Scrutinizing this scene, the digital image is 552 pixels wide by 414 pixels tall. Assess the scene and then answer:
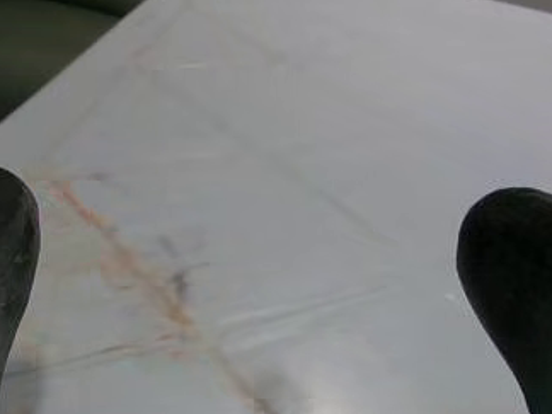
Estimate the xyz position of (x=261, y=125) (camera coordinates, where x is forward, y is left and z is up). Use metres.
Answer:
(0.403, 0.009, 0.048)

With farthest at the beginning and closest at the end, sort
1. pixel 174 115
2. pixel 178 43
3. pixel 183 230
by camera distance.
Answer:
pixel 178 43
pixel 174 115
pixel 183 230

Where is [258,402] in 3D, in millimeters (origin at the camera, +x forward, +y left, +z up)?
(233, 6, -64)

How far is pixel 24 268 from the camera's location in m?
0.093

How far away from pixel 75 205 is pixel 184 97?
0.135m

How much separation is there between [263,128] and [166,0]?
0.241 meters

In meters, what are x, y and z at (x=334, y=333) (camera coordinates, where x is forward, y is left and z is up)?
(0.268, -0.021, -0.047)

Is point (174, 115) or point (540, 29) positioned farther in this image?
point (540, 29)

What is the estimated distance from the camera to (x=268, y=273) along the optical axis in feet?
0.948

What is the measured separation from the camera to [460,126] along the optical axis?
1.526 ft

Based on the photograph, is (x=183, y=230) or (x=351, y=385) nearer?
(x=351, y=385)

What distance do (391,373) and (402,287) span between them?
0.053m

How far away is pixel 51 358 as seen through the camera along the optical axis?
0.228m

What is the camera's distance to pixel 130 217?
30.0 centimetres

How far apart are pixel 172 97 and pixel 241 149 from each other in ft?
0.219

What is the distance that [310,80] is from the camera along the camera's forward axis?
47.9 cm

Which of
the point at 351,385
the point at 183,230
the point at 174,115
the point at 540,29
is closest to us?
the point at 351,385

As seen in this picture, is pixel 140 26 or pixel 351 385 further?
pixel 140 26

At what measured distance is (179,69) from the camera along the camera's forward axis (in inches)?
17.74

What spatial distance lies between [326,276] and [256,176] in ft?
0.257

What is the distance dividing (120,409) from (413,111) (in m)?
0.313

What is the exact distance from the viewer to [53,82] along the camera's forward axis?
0.397 meters

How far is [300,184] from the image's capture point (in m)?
0.354
